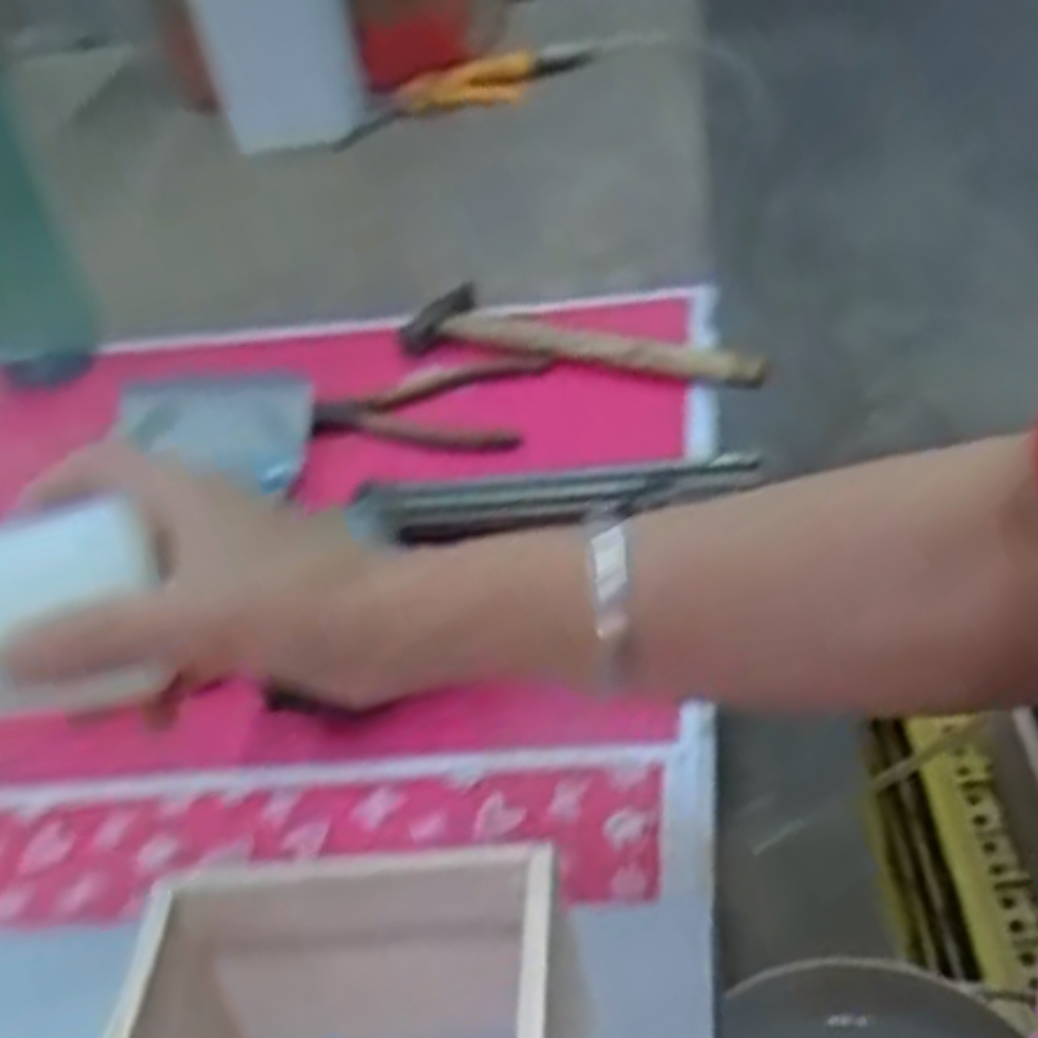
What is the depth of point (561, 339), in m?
0.815
